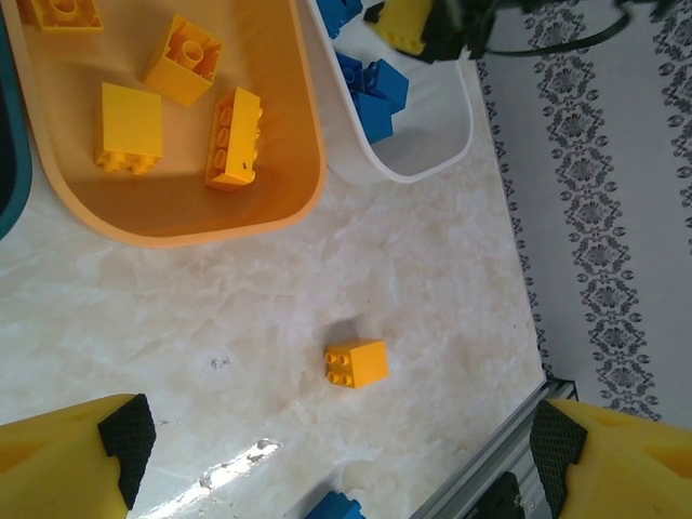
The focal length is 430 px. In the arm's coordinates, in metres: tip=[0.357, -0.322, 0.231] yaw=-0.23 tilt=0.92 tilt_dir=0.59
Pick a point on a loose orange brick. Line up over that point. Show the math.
Loose orange brick: pixel (357, 362)
Spot straight below the gripper: (104, 363)
Error right in the image ≈ 0.173 m
Error up in the image ≈ -0.004 m
Image right, in the arm's axes = (cos(yaw), sin(yaw)) = (cos(-0.23), sin(-0.23)) = (0.974, -0.228)
Image up, in the arm's axes = (-sin(yaw), cos(yaw)) = (0.228, 0.974)
Move = error right × image right + error up × image up = 0.173 × (0.974, -0.228) + (-0.004) × (0.228, 0.974) = (0.168, -0.043) m
Target = tip + move = (0.357, -0.322) + (0.168, -0.043) = (0.525, -0.365) m
Length of the move = √(0.168² + (-0.043)²) = 0.173 m
Lined up already (within 0.02 m)? 0.173 ≥ 0.02, so no
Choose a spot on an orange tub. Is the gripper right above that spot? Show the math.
Orange tub: pixel (308, 162)
Spot straight below the gripper: (104, 363)
Error right in the image ≈ 0.100 m
Error up in the image ≈ 0.133 m
Image right, in the arm's axes = (cos(yaw), sin(yaw)) = (cos(-0.23), sin(-0.23)) = (0.974, -0.228)
Image up, in the arm's axes = (-sin(yaw), cos(yaw)) = (0.228, 0.974)
Move = error right × image right + error up × image up = 0.100 × (0.974, -0.228) + 0.133 × (0.228, 0.974) = (0.128, 0.107) m
Target = tip + move = (0.357, -0.322) + (0.128, 0.107) = (0.485, -0.215) m
Length of the move = √(0.128² + 0.107²) = 0.167 m
Lined up (within 0.02 m)? 0.167 ≥ 0.02, so no
